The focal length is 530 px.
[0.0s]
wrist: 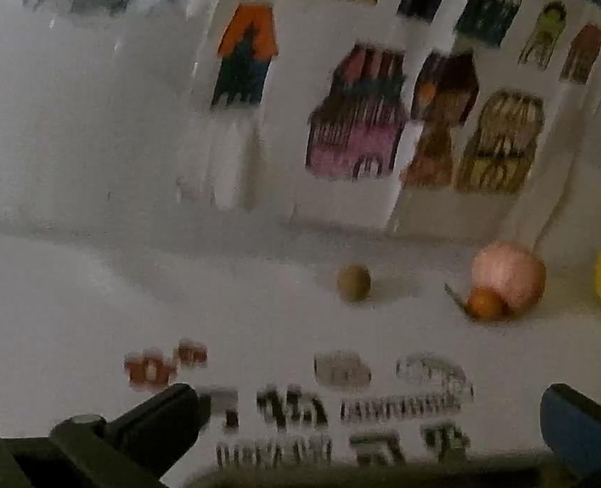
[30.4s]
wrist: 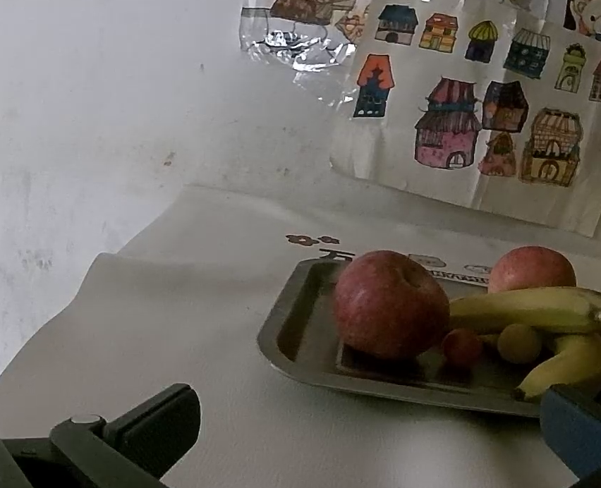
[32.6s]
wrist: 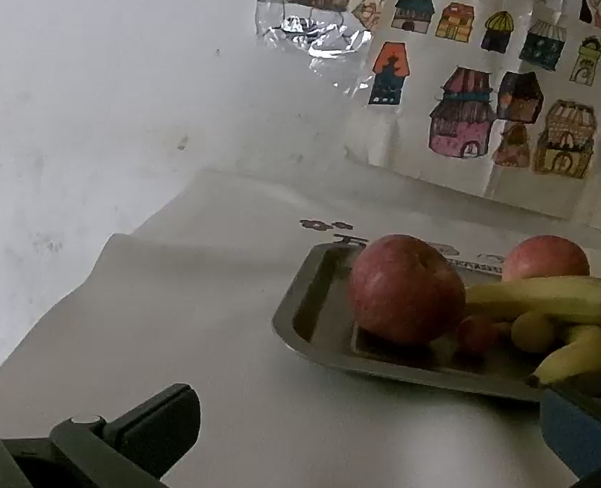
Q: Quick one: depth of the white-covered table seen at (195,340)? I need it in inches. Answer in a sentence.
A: In camera coordinates, the white-covered table seen at (195,340) has a depth of 11.3 in.
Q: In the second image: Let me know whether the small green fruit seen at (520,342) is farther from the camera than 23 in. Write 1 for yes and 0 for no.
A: 0
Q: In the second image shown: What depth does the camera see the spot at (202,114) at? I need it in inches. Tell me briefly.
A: The scene depth at the spot at (202,114) is 25.5 in.
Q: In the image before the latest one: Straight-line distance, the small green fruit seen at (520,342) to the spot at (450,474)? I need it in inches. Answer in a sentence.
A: Measured point to point, the small green fruit seen at (520,342) and the spot at (450,474) are 5.0 in apart.
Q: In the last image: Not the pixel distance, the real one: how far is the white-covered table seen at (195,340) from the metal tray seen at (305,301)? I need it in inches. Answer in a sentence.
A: The white-covered table seen at (195,340) and the metal tray seen at (305,301) sit about 2.8 in from each other.
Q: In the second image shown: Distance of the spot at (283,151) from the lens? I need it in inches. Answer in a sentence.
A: In camera coordinates, the spot at (283,151) has a depth of 25.6 in.
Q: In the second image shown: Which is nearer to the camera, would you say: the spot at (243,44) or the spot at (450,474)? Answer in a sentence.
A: Of the spot at (450,474) and the spot at (243,44), the one nearer the lens is the spot at (450,474).
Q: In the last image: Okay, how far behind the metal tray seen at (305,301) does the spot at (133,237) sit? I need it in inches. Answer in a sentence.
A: The range offset of the spot at (133,237) beyond the metal tray seen at (305,301) is 2.8 in.
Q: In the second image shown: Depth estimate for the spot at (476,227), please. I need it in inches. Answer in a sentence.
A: The distance between the lens and the spot at (476,227) is 25.3 in.
